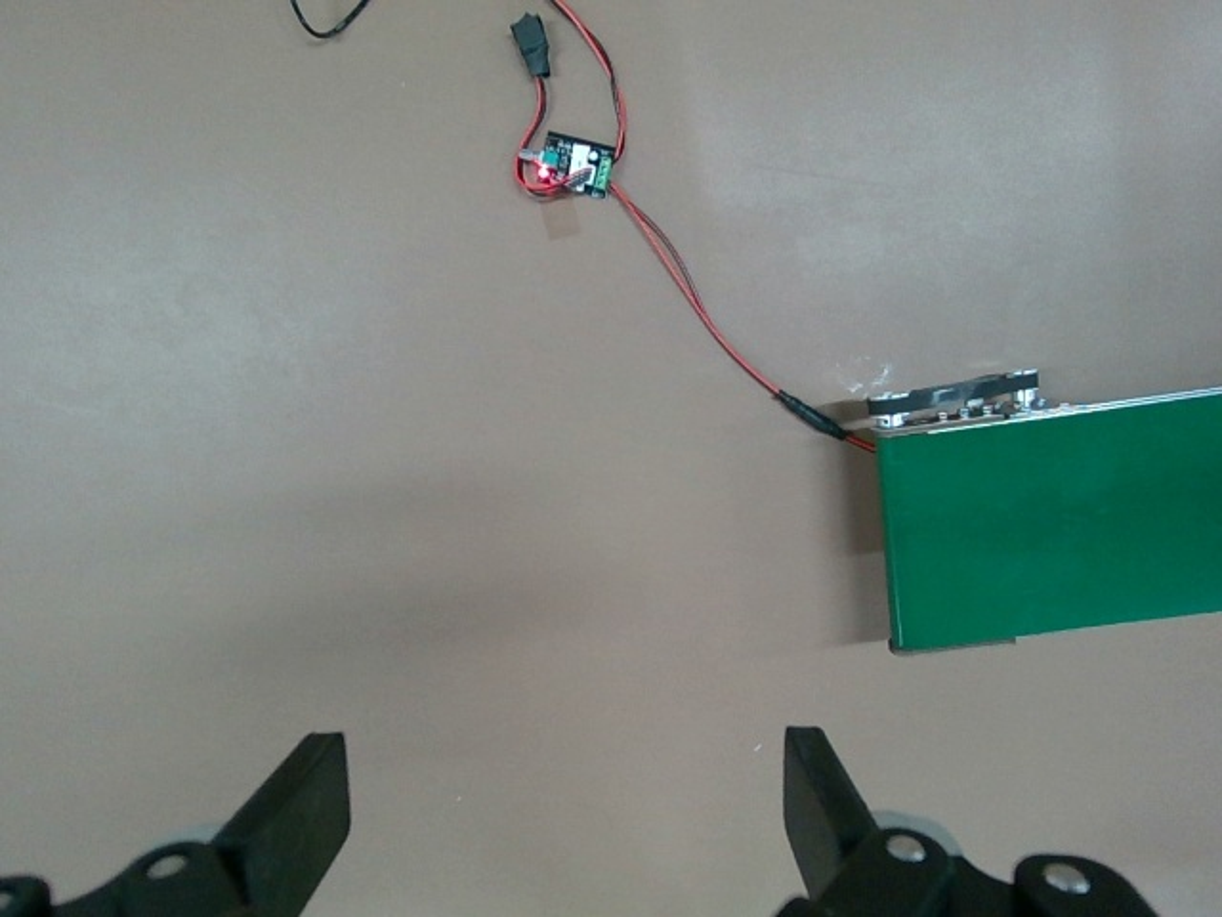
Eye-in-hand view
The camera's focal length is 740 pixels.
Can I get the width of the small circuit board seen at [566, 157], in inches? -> About 1.3 inches.
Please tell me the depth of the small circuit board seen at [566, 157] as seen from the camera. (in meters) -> About 0.508 meters.
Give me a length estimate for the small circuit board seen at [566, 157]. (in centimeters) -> About 5.0 centimeters.
